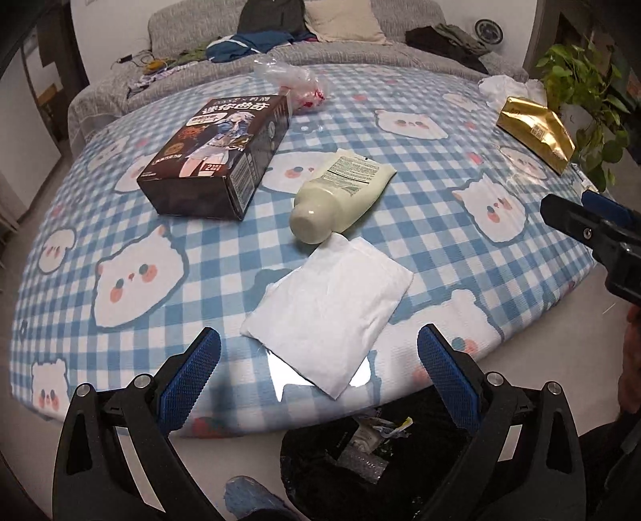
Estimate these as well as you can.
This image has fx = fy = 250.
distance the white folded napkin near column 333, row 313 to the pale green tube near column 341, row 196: 7.1 cm
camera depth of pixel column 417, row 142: 24.6 cm
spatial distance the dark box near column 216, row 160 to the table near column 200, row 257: 7.1 cm
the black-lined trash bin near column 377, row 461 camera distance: 38.2 cm
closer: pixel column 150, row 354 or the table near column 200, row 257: pixel column 150, row 354
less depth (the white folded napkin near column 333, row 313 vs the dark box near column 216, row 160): the white folded napkin
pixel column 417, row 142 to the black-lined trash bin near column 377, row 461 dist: 57.2 cm
